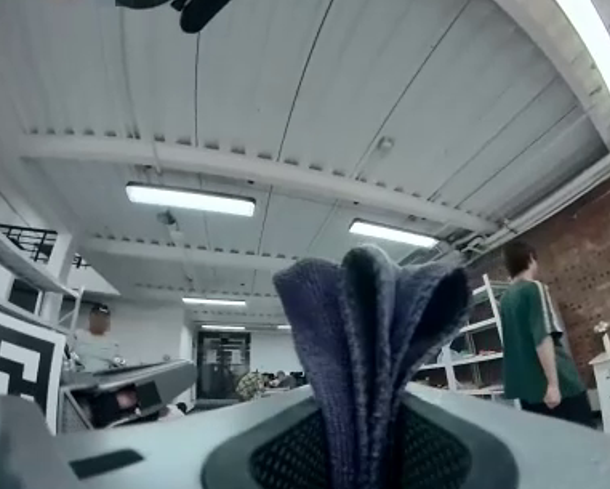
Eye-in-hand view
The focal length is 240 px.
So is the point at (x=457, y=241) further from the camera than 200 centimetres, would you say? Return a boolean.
True
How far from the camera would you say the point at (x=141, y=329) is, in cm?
Roughly 534.0 centimetres.
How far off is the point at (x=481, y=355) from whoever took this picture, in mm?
Roughly 2374 millimetres from the viewpoint.
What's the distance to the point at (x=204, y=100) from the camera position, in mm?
About 1728 millimetres.
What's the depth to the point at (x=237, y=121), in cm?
189.4 centimetres from the camera.
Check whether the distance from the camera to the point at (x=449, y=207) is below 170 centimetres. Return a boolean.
False
